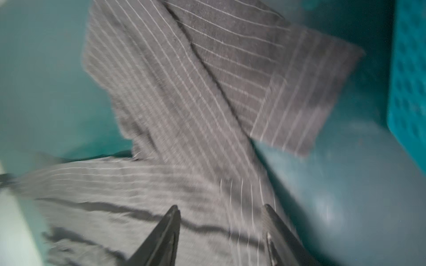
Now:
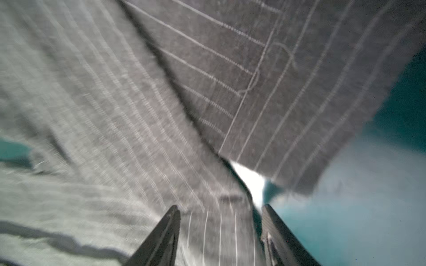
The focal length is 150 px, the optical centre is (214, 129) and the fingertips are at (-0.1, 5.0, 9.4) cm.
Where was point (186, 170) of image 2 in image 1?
[229, 150]
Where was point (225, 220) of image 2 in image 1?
[253, 183]
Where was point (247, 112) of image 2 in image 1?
[264, 111]
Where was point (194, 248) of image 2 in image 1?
[235, 203]
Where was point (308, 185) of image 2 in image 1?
[305, 150]
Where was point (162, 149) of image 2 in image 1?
[215, 137]
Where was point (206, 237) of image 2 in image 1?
[242, 195]
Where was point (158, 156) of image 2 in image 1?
[213, 141]
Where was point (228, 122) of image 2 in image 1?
[255, 116]
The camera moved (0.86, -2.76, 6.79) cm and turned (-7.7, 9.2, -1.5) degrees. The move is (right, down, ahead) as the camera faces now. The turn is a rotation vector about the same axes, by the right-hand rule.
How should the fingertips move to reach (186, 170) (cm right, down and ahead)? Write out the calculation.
In image 1: (229, 150)
Lens distortion: small
Without the rotation = (229, 150) rotated by (7.7, -9.2, 1.5) degrees = (205, 130)
Parallax in y = 130 - 170 = -40 px
Pixels from centre = 130 - 129 = 1 px
Depth = (focal length * move down - pixels from centre * move ahead) / parallax = (150 * (-2.76) - 1 * 6.79) / (-40) = (-414 - 6.79) / (-40) = -420.79 / (-40) = 10.5 cm
Right of the camera ≈ -2.0 cm
Down from the camera ≈ 2.7 cm
Offset = (right, down, depth) - fingertips = (-2.0, 2.7, 10.5) - (-0.1, 5.0, 9.4) = (-1.9, -2.3, 1.1) cm
If I closed now, would that point be between the fingertips? no
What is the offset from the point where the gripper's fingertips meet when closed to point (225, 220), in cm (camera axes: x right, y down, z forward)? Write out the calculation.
In image 1: (253, 183)
Lens distortion: small
Without the rotation = (253, 183) rotated by (7.7, -9.2, 1.5) degrees = (226, 161)
Parallax in y = 161 - 220 = -59 px
Pixels from centre = 161 - 129 = 32 px
Depth = (focal length * move down - pixels from centre * move ahead) / parallax = (150 * (-2.76) - 32 * 6.79) / (-59) = (-414 - 217.28) / (-59) = -631.28 / (-59) = 10.7 cm
Right of the camera ≈ 0.8 cm
Down from the camera ≈ 6.1 cm
Offset = (right, down, depth) - fingertips = (0.8, 6.1, 10.7) - (-0.1, 5.0, 9.4) = (0.9, 1.1, 1.3) cm
If I closed now, would that point be between the fingertips? maybe
